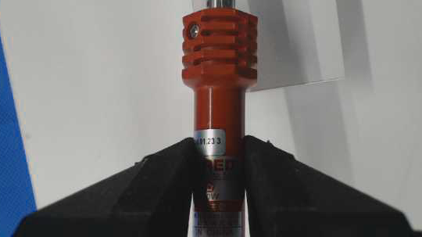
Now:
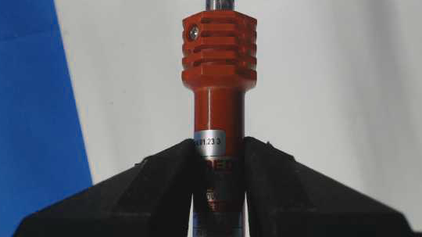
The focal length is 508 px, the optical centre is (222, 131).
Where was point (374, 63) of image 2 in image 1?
[406, 197]
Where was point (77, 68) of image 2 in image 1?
[42, 181]
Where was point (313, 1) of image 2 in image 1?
[338, 116]
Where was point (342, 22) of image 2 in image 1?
[372, 145]
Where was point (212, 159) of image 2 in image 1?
moved
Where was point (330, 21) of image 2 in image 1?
[357, 143]
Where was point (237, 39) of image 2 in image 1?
moved
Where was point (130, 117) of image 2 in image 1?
out of view
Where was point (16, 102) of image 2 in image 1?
out of view
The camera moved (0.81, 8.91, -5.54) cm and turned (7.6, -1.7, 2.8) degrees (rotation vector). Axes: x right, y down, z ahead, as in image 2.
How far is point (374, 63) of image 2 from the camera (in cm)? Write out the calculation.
In image 1: (406, 197)
Lens distortion: small
Corrected for the turn = (406, 197) rotated by (-7.6, 1.7, -2.8) degrees = (433, 258)
Shift in y = 258 - 63 = 195 px
Pixels from centre = 258 - 131 = 127 px
Depth = (focal length * move down - pixels from centre * move ahead) / shift = (508 * 8.91 - 127 * (-5.54)) / 195 = (4526.28 - (-703.58)) / 195 = 5229.86 / 195 = 26.8 cm
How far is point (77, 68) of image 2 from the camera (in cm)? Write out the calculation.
In image 1: (42, 181)
Lens distortion: small
Corrected for the turn = (42, 181) rotated by (-7.6, 1.7, -2.8) degrees = (59, 258)
Shift in y = 258 - 68 = 190 px
Pixels from centre = 258 - 131 = 127 px
Depth = (focal length * move down - pixels from centre * move ahead) / shift = (508 * 8.91 - 127 * (-5.54)) / 190 = (4526.28 - (-703.58)) / 190 = 5229.86 / 190 = 27.5 cm
